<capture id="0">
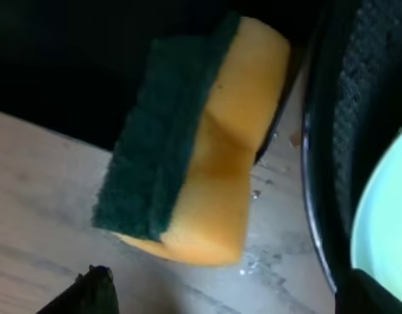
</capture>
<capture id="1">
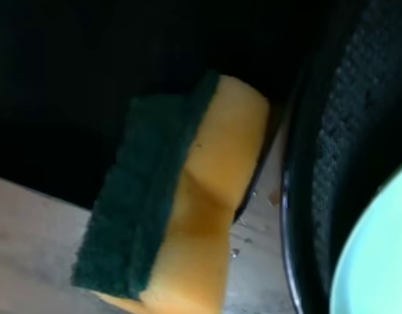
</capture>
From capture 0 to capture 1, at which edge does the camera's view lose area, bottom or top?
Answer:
Bottom.
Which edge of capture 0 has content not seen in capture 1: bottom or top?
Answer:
Bottom.
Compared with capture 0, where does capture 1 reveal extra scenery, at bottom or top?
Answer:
Top.
